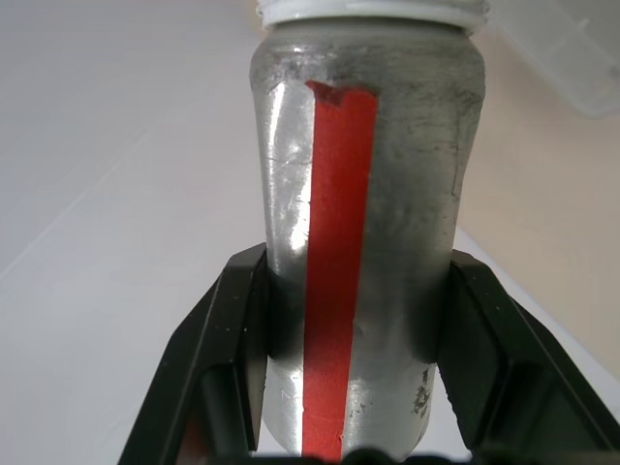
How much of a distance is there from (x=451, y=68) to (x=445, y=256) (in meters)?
0.04

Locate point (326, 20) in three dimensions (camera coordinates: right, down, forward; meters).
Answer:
(0.003, -0.034, 0.060)

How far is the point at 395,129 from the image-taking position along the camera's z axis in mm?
62

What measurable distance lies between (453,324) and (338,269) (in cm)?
2.8

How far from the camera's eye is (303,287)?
7.5cm

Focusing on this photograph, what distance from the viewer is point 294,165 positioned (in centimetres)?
6.6

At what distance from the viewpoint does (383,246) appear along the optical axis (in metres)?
0.07

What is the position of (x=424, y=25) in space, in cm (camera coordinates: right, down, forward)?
(1.8, -3.3, 6.1)

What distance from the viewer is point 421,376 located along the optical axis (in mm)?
87

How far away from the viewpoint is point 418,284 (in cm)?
7.4

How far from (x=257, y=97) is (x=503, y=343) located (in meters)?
0.06

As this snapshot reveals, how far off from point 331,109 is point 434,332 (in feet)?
0.17

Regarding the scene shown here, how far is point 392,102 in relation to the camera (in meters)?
0.06

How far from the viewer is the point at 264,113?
6.8 cm

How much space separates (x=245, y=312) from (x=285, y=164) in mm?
27

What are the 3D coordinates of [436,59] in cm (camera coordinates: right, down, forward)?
(2.0, -2.8, 6.0)

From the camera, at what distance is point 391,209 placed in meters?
0.07

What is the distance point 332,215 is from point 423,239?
0.71 inches
